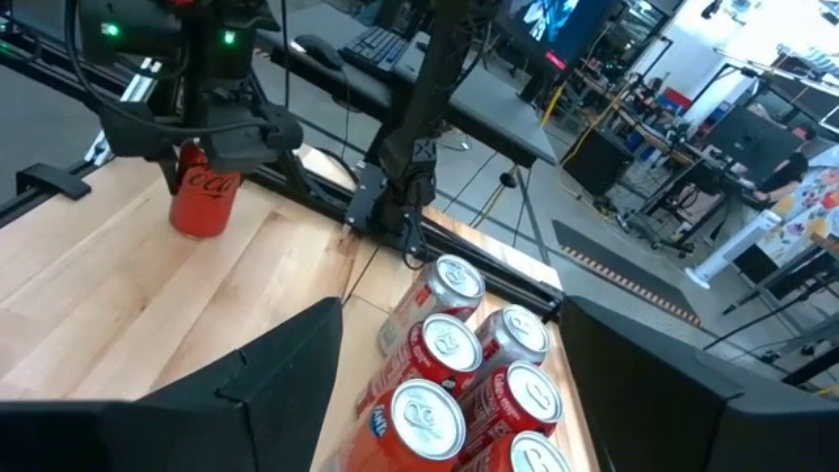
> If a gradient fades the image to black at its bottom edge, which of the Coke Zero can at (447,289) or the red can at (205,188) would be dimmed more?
the Coke Zero can
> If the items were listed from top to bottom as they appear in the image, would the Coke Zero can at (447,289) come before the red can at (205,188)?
no
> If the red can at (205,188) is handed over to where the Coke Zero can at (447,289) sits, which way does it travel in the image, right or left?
right
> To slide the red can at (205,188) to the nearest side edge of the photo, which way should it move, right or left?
left
